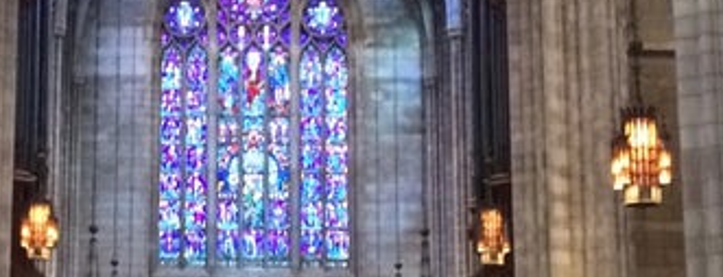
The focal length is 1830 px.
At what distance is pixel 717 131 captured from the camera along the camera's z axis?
2109 cm

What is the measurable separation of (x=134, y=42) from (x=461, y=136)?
36.9 feet

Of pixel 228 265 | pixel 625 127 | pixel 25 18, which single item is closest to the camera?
pixel 625 127

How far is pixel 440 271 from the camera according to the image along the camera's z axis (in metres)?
50.6

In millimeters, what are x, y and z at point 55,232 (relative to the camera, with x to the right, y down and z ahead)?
(-6175, 1907, 36653)

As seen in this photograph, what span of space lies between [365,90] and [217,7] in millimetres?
5008

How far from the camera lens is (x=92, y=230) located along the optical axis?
164ft

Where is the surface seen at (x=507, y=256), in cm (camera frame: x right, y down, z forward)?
(294, 238, 3731)

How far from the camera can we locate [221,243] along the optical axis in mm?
52075

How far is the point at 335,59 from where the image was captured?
53593mm

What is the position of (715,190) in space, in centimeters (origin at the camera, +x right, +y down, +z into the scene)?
(397, 59, 2099)

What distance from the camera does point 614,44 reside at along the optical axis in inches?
1248

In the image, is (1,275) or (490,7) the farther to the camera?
(490,7)

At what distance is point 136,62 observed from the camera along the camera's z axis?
172 ft

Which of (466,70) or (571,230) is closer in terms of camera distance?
(571,230)

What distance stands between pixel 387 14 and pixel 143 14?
23.4 feet

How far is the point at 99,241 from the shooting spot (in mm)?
51251

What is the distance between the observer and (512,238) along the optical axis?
35415 mm

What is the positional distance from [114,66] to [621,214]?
24709 mm

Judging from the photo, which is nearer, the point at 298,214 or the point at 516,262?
the point at 516,262

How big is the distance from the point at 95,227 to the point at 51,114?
523 cm

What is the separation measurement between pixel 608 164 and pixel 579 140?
0.98 metres

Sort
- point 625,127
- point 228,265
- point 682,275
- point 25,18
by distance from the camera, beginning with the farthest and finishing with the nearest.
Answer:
point 228,265 > point 25,18 > point 682,275 > point 625,127
